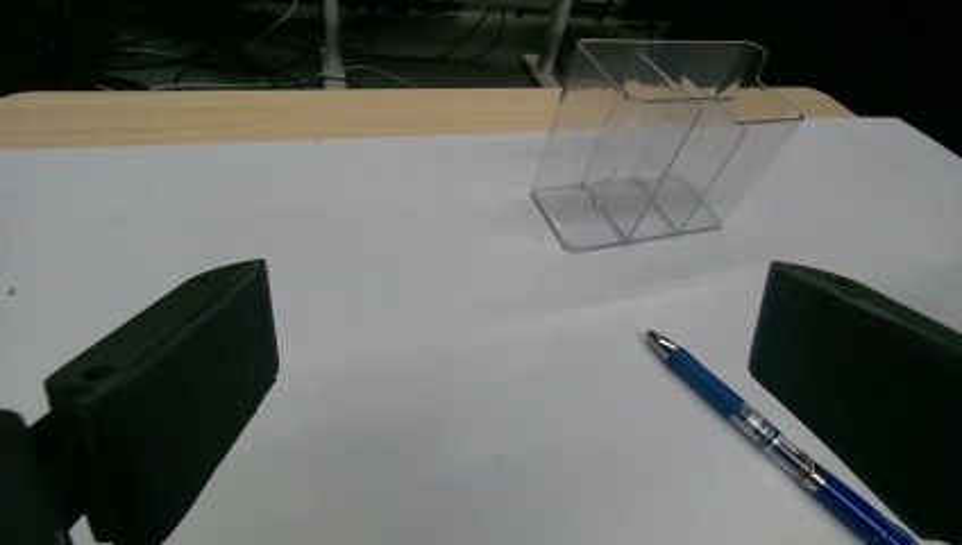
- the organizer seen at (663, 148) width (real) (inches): 5
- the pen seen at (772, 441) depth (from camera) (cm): 23
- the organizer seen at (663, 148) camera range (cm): 25
